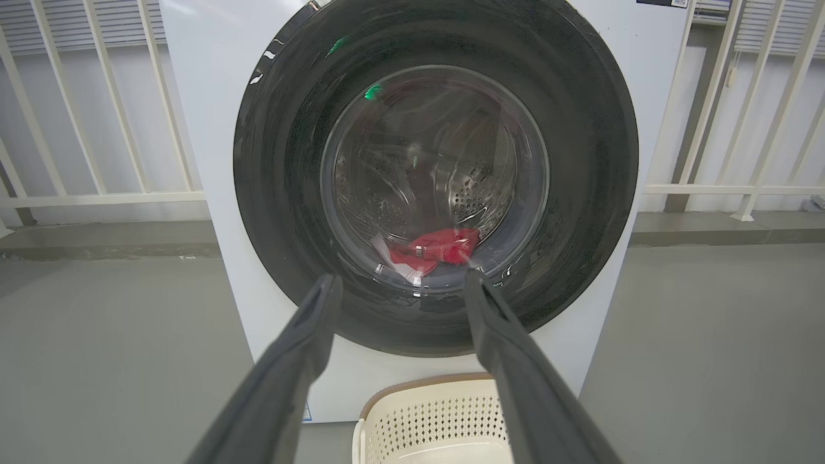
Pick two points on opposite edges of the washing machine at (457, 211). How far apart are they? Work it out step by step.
Actual size ≈ 50.7 cm
Opposite edges: (210, 211), (635, 211)
Size in the image = 635 − 210 = 425 px
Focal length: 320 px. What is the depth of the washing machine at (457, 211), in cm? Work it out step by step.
Depth = focal length × actual size ÷ size in the image = 320 × 50.7 ÷ 425 = 38.2 cm
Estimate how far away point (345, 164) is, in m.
0.412
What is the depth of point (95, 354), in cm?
71.8
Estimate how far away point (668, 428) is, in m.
0.566
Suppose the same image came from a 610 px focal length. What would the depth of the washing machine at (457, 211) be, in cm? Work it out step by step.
Depth = focal length × actual size ÷ size in the image = 610 × 50.7 ÷ 425 = 72.8 cm
